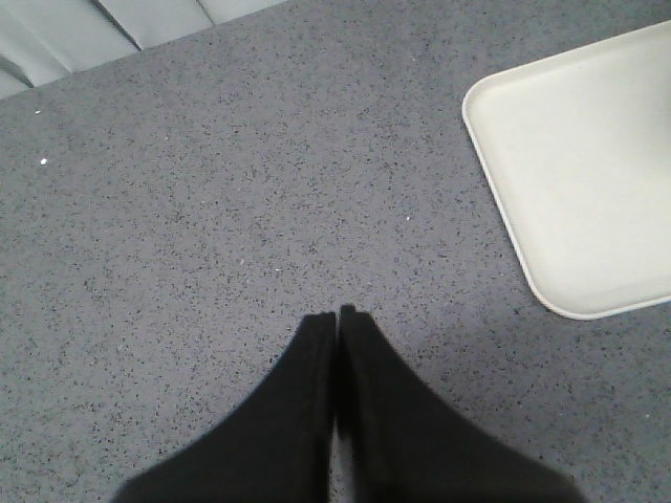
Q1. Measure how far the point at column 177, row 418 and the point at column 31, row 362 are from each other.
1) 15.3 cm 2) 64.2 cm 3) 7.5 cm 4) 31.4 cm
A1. 1

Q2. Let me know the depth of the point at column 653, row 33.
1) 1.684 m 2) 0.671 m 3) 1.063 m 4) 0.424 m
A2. 4

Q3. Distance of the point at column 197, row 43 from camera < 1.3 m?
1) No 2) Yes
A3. 2

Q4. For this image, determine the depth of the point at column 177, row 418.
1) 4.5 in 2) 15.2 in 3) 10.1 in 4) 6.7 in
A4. 2

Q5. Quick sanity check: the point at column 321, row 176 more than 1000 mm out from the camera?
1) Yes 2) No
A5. 2

